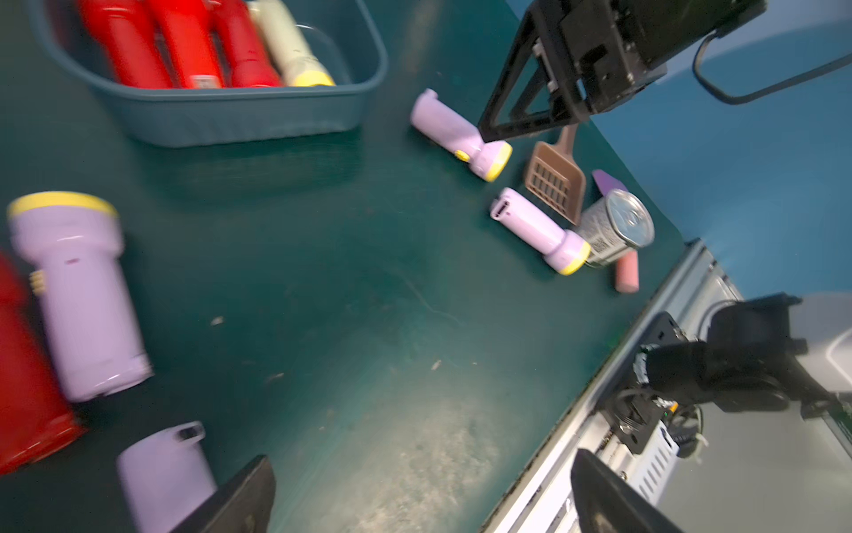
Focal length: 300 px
Gripper frame: the red flashlight located at (120, 25)'s up/down offset from the tool axis in cm? Leave out the unit. Use signs: + is down.
Answer: -15
Gripper needs to go left or right to reach the tin can?
Answer: right
Sideways and up-down adjustment to point the claw at the brown slotted scoop in cm? Leave out the unit. Use signs: + is right and down.
Answer: (+18, -2)
Estimate the straight-line distance from the gripper tips to the lilac flashlight located at (563, 247). (in cm) Leave out the unit.
Answer: 30
Give the horizontal offset in the image from the fingertips to the red flashlight located at (120, 25). (in cm) Leave out the unit. Positive means right.
Answer: -23
